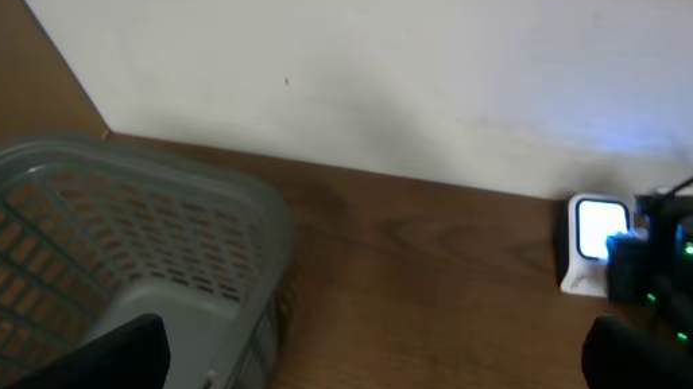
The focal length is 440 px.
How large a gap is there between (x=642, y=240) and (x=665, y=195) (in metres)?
0.06

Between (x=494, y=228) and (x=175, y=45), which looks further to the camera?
(x=494, y=228)

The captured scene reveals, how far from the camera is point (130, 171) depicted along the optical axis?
0.41 meters

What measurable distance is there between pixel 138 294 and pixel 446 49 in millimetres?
502

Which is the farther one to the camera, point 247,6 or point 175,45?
point 175,45

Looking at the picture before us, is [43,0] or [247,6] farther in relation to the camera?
[43,0]

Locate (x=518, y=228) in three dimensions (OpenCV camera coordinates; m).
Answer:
(0.268, 0.052, 0.666)

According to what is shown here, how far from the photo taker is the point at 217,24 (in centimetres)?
56.6

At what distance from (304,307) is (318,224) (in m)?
0.13

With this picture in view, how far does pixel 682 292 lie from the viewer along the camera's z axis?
0.37m

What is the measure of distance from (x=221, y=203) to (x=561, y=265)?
472 millimetres

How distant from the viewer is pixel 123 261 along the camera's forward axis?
55.1 cm

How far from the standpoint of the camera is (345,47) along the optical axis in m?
0.55

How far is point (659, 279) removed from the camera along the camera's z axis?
0.41 meters

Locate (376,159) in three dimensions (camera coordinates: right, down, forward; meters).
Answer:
(0.050, -0.057, 0.711)

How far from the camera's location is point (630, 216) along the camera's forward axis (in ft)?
1.88

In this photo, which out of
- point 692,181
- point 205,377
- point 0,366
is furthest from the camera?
point 692,181

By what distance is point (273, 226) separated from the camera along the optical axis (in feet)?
1.17

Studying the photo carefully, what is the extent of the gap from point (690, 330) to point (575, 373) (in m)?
0.21

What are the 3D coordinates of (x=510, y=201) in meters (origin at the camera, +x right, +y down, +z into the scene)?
(0.266, 0.011, 0.694)

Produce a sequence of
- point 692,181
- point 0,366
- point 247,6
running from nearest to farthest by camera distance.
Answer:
point 0,366
point 247,6
point 692,181

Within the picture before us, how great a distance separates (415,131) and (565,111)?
20.4 cm

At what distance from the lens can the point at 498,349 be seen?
56.4 cm
